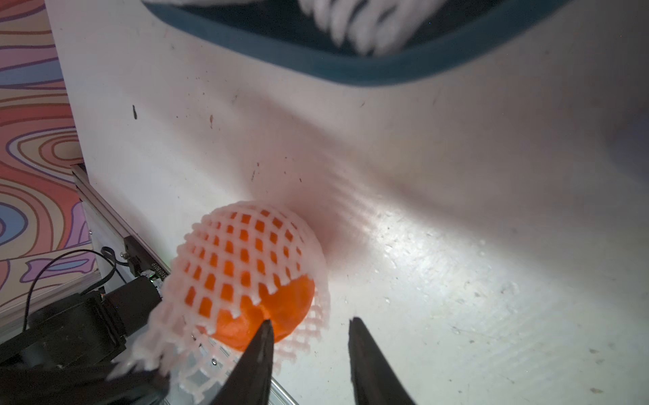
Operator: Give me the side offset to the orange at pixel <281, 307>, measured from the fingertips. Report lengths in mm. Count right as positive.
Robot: -18
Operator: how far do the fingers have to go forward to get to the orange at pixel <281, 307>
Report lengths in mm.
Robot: 22
